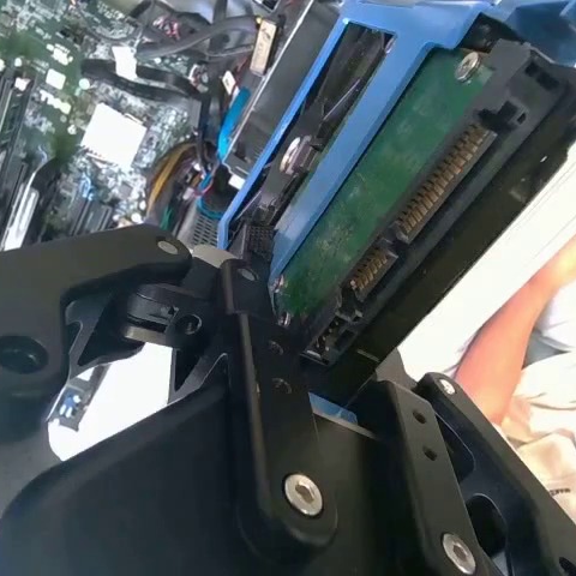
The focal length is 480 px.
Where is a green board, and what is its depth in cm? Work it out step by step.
Location: (435, 102)
Endpoints: (292, 313), (454, 73)
Span in pixels = √((454 − 292)² + (313 − 73)²) = 290 px
Real span ≈ 6.3 cm
Distance from the camera = focal length × real span / span in pixels = 480 × 6.3 / 290 = 10.4 cm
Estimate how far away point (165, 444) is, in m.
0.069
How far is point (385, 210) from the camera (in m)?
0.100
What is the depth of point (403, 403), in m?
0.098
